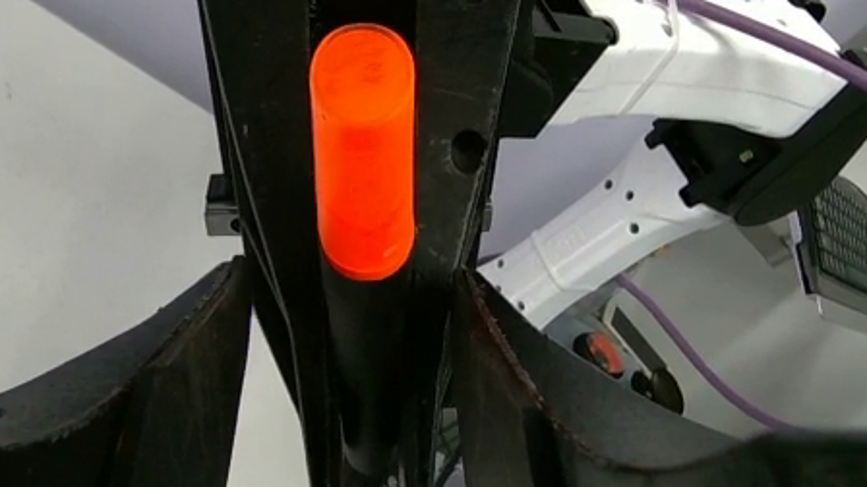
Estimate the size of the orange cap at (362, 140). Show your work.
Real size ≈ 4.1 cm
Edges: (362, 26), (362, 279)
Size in pixels = 279 - 26 = 253 px
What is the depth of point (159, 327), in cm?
10.7
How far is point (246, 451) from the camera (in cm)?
55.3
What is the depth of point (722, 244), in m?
1.099
